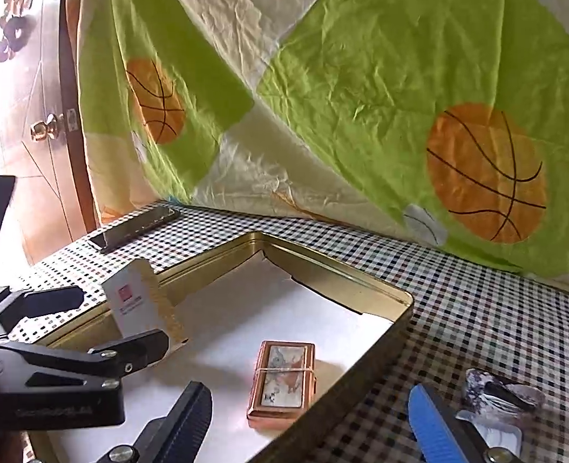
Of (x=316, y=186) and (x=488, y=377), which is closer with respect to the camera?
(x=488, y=377)

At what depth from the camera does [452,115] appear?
1.050 ft

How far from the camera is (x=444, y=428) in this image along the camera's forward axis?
7.3cm

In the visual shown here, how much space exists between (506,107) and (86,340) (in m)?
0.472

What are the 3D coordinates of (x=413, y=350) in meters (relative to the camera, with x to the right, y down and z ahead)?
(0.113, 0.101, 0.260)

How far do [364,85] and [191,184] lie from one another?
32.3 cm

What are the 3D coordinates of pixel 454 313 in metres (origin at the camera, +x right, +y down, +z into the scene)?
(0.176, 0.079, 0.304)

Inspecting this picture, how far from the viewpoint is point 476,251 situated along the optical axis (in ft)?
1.236

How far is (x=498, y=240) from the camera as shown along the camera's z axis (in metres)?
0.342

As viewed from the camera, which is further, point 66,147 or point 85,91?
point 66,147

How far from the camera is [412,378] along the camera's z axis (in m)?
0.230

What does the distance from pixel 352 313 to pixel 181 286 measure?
16.9 centimetres

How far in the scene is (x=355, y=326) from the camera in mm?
286

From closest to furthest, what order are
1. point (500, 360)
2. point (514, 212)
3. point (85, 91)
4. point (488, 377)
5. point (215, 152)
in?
point (488, 377), point (500, 360), point (514, 212), point (215, 152), point (85, 91)

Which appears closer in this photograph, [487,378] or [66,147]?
[487,378]

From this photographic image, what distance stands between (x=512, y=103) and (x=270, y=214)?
1.244ft

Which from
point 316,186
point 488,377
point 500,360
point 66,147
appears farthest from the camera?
point 66,147

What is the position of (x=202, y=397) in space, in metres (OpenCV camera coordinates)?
(-0.028, 0.053, 0.097)

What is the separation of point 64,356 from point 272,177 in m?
0.406

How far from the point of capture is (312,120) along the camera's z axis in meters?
0.415

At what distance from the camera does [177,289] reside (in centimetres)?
31.2

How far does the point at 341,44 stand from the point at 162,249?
0.356m

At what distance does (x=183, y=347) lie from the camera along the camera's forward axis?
0.864ft
